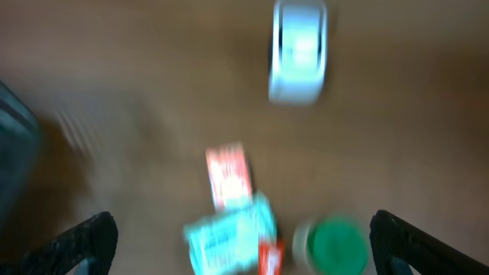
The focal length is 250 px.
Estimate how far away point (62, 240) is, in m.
0.071
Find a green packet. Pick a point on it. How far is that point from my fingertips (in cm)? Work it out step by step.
Where the fingertips would meet: pixel (242, 225), depth ≈ 9.5 cm
Green packet: pixel (223, 237), depth ≈ 31.0 cm
Ahead = object depth − fingertip depth = 31.0 − 9.5 = 21.5 cm
Right of the fingertips ≈ -2.6 cm
Down from the fingertips ≈ 9.1 cm
Distance = √(ahead² + right² + down²) = √(21.5² + (-2.6)² + 9.1²) = 23.5 cm
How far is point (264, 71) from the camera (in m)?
0.447
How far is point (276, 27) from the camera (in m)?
0.385
